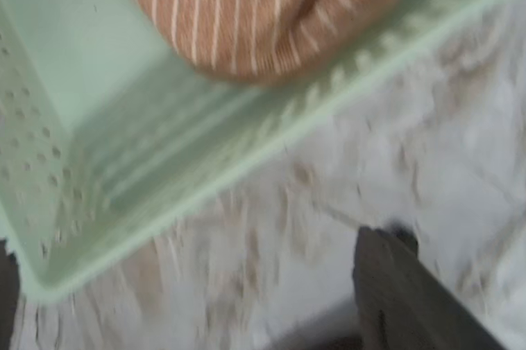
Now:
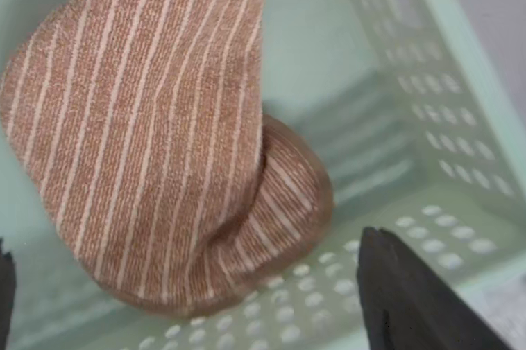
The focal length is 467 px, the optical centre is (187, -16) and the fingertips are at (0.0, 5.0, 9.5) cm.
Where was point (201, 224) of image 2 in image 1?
[282, 2]
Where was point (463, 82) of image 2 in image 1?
out of view
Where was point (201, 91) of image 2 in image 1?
out of view
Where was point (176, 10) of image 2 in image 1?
out of view
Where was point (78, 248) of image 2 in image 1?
[175, 43]
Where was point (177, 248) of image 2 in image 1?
[261, 24]
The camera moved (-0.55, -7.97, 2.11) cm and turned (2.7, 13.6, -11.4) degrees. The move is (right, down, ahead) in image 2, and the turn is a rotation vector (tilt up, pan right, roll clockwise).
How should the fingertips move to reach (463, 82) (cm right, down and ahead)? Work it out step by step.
Match in image 1: out of view, so can't triangulate
Estimated depth ≈ 19.1 cm
Right of the camera ≈ 11.3 cm
Down from the camera ≈ 3.7 cm
From the fingertips = (right, down, depth) − fingertips = (11.3, 3.7, 19.1) − (0.0, 5.0, 9.5) = (11.3, -1.3, 9.6) cm
Between the fingers? no
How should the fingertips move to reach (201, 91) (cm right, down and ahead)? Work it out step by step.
Match in image 1: out of view, so can't triangulate
Estimated depth ≈ 24.3 cm
Right of the camera ≈ 0.7 cm
Down from the camera ≈ 5.2 cm
From the fingertips = (right, down, depth) − fingertips = (0.7, 5.2, 24.3) − (0.0, 5.0, 9.5) = (0.7, 0.2, 14.8) cm
Between the fingers? no
